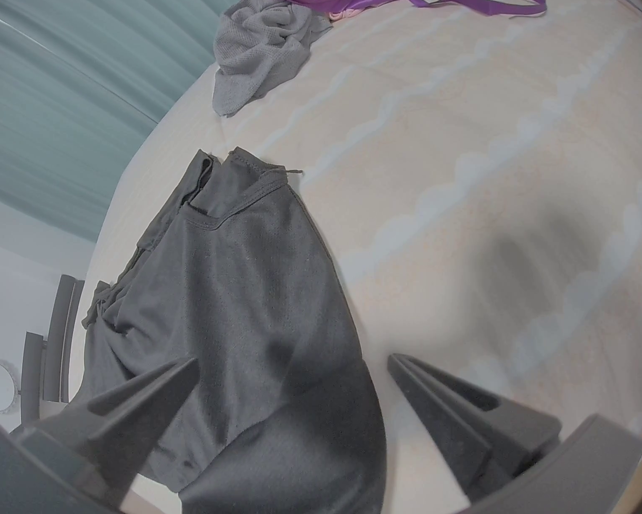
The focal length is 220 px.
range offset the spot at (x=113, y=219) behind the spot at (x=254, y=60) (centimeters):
35.1
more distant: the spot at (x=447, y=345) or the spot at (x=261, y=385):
spot at (x=261, y=385)
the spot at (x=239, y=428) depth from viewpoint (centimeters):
10.2
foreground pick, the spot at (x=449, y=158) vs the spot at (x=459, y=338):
spot at (x=459, y=338)
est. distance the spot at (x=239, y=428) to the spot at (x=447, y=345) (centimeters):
11.9
